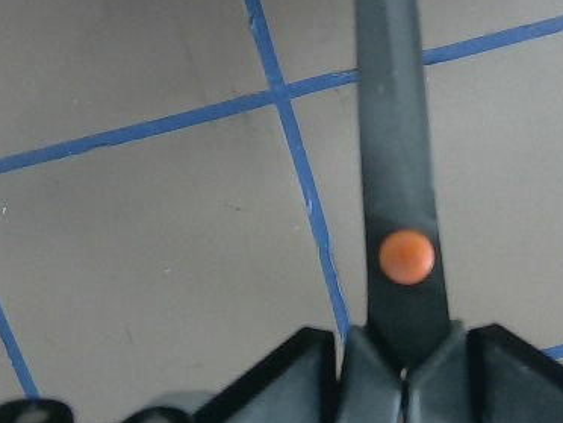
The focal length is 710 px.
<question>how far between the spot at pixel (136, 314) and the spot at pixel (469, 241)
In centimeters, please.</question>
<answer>Roughly 24.3 centimeters</answer>
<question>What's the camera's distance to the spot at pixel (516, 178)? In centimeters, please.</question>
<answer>Roughly 47.7 centimeters</answer>
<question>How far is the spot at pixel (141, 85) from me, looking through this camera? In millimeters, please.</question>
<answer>Roughly 470 millimeters</answer>
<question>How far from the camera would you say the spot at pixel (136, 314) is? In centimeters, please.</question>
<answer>Roughly 52.4 centimeters</answer>
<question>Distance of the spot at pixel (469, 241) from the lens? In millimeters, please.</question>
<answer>Roughly 493 millimeters</answer>
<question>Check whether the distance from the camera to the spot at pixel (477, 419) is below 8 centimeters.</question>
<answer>No</answer>
